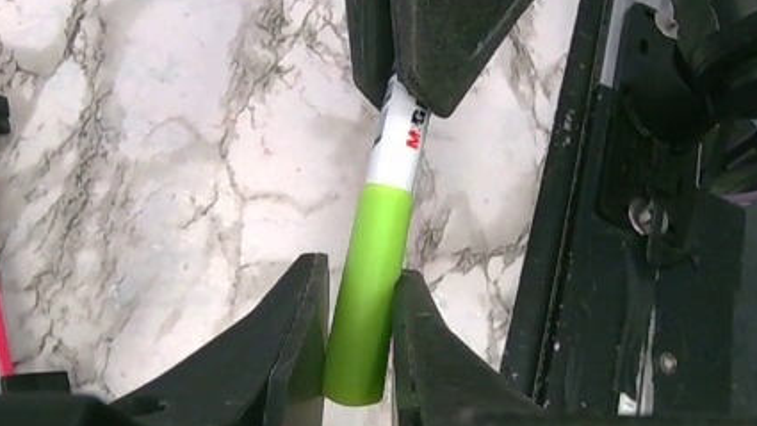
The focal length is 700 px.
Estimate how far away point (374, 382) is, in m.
0.13
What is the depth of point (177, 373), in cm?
8.6
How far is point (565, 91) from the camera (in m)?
0.51
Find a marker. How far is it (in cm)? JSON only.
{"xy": [374, 257], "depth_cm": 13.3}
